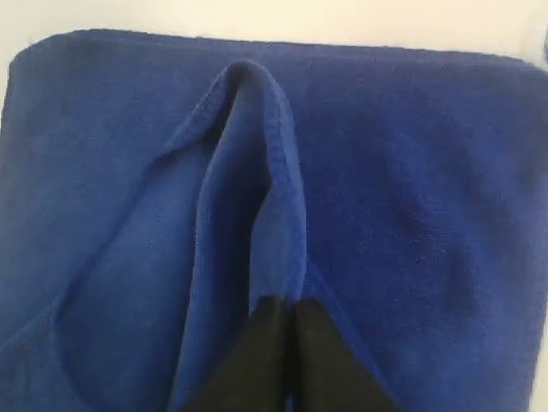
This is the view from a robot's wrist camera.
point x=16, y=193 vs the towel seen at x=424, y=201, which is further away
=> Probably point x=16, y=193.
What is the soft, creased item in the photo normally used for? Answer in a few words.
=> Drying or wiping things
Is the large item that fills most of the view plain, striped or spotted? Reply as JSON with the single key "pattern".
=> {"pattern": "plain"}
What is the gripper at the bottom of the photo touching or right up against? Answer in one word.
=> Cloth
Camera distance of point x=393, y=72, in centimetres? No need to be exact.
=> Its depth is about 22 cm.
